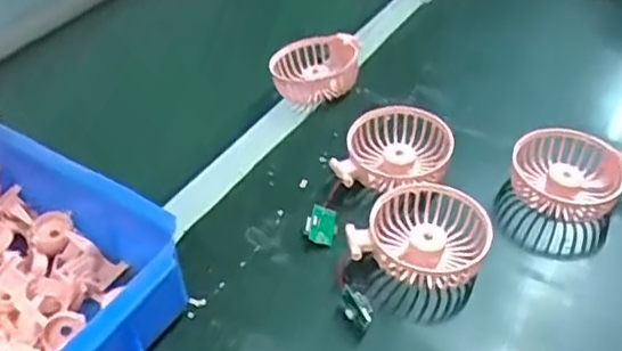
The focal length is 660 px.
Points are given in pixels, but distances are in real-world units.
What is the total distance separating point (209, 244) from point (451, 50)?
529mm

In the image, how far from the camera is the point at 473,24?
83.0cm

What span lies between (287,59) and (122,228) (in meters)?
0.281

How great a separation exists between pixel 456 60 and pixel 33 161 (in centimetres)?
59.2

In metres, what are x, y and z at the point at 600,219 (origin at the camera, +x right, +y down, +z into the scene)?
(0.232, 0.035, 0.529)

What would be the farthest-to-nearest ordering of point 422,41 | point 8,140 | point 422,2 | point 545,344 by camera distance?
point 422,41 → point 422,2 → point 8,140 → point 545,344

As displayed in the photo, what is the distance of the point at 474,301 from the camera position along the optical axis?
1.589 ft

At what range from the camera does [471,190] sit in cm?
67.0

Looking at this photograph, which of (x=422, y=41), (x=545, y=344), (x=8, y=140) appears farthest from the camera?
(x=422, y=41)

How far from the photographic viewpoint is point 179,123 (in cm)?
126.8

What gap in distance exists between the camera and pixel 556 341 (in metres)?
0.458

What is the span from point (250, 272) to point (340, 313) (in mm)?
77

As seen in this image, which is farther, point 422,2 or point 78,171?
point 422,2

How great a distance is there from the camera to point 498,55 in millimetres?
833

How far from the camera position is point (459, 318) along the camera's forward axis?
477 millimetres

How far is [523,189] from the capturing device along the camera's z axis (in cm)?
54.2

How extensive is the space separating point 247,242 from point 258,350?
3.75 inches

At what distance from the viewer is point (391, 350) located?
45.7cm

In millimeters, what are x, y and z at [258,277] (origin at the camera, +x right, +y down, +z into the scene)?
(-40, 78, 504)

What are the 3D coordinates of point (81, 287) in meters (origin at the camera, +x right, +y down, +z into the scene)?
(-0.160, 0.078, 0.463)

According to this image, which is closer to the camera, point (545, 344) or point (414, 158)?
point (545, 344)

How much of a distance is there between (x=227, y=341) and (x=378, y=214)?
0.491 feet
